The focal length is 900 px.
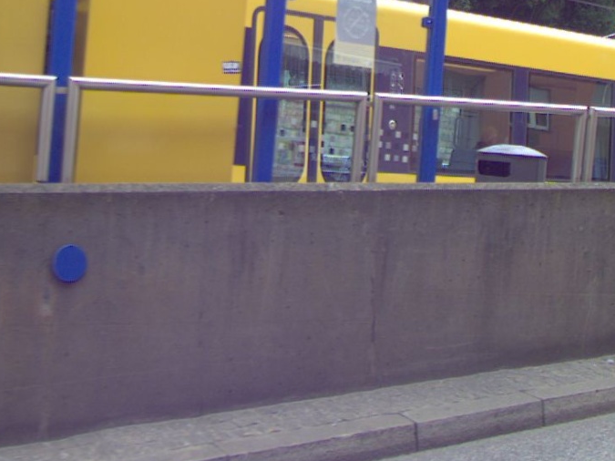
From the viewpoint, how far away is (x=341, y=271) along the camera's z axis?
193 inches

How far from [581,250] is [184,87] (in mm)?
2923

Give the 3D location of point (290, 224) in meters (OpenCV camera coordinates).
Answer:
(-0.10, -0.03, 4.68)

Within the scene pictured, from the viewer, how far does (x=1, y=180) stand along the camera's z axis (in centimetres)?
406

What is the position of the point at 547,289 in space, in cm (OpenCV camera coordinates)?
(151, 34, 587)

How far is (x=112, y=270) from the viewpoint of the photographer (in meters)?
4.15

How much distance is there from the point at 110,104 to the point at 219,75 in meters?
0.64

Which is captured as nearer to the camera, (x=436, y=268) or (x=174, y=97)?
(x=174, y=97)

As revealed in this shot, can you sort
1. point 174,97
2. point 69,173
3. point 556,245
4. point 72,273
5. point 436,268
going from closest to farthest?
point 72,273 < point 69,173 < point 174,97 < point 436,268 < point 556,245

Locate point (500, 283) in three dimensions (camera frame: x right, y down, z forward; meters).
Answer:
(1.18, 0.31, 5.66)

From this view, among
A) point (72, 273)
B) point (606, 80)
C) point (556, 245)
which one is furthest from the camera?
point (606, 80)

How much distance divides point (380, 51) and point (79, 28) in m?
5.14

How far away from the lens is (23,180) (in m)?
4.29

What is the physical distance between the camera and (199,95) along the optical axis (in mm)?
4726

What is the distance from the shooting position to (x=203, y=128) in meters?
4.77

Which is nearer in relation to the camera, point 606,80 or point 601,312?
point 601,312

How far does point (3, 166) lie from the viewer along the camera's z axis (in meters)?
4.15

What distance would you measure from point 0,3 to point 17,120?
536 mm

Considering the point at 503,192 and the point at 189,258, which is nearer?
the point at 189,258

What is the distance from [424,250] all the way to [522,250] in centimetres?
81

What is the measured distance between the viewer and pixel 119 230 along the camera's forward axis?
4167mm

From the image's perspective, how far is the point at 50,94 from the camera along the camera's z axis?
13.8 feet

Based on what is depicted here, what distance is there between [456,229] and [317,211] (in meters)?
1.03
